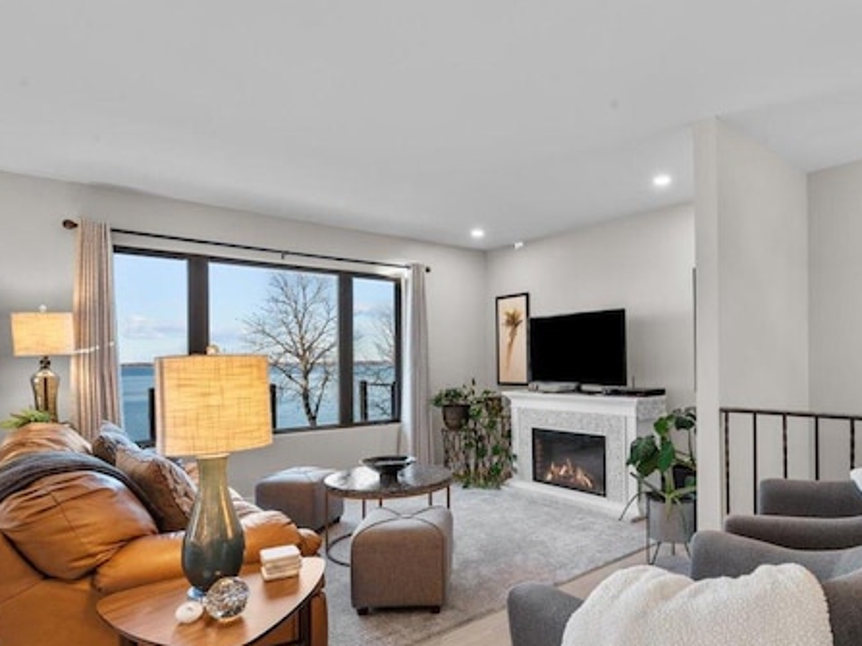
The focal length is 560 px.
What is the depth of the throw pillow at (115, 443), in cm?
261.7
